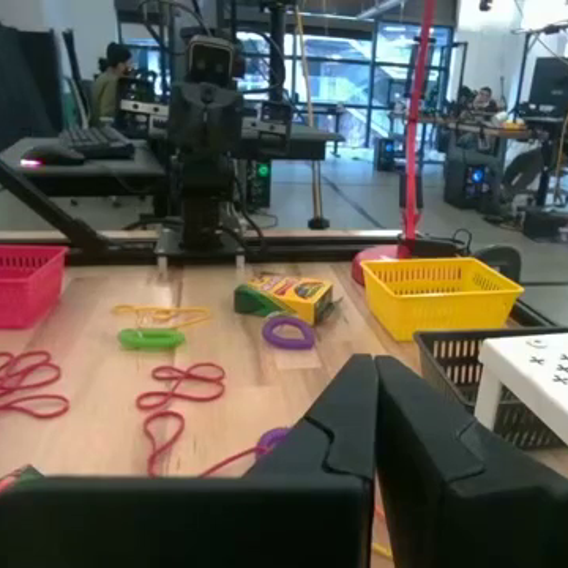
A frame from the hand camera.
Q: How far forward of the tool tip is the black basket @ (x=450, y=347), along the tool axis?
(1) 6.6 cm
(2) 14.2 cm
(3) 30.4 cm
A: (3) 30.4 cm
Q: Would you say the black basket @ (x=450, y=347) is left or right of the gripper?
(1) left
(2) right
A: (2) right
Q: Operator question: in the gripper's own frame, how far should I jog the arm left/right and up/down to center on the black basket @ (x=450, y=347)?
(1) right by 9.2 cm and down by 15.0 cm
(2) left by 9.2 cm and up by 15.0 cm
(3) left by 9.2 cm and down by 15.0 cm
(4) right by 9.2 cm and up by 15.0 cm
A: (1) right by 9.2 cm and down by 15.0 cm
